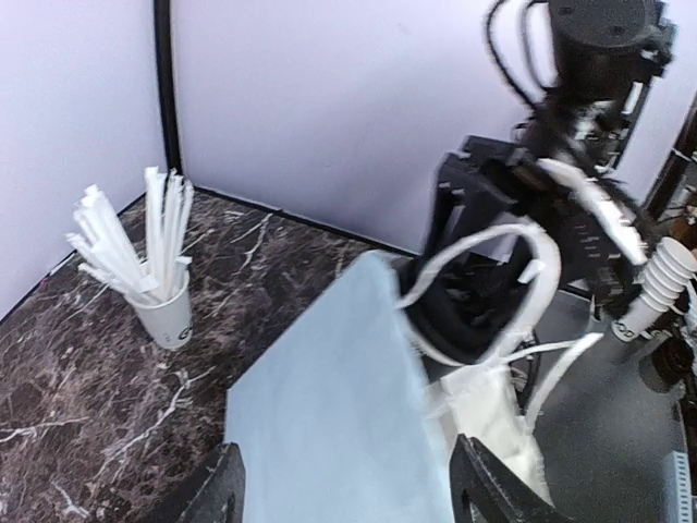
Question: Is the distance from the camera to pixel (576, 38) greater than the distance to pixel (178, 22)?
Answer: No.

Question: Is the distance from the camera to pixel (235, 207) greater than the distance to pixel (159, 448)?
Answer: Yes.

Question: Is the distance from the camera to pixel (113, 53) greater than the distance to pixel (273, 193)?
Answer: No.

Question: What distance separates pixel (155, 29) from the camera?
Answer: Approximately 62.5 cm.

